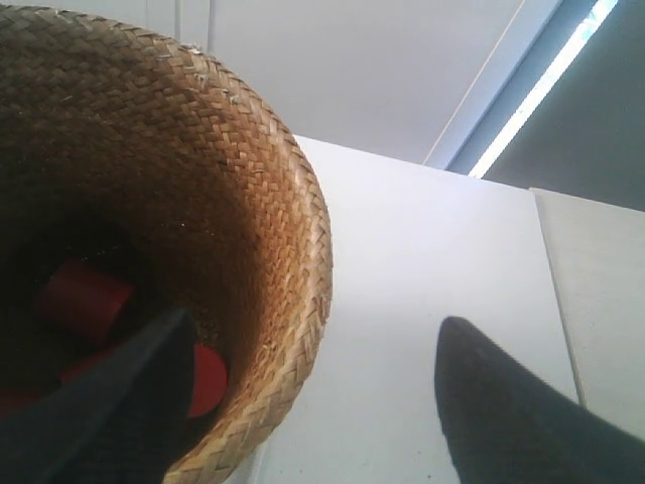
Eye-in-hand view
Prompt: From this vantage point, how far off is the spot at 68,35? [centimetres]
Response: Roughly 26.4 centimetres from the viewpoint.

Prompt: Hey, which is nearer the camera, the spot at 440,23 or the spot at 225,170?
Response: Going with the spot at 225,170.

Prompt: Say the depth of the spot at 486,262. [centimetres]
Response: Somewhere near 57.3 centimetres.

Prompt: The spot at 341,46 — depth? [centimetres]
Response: Close to 92.2 centimetres.

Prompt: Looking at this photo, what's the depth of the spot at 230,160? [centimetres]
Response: Roughly 29.0 centimetres.

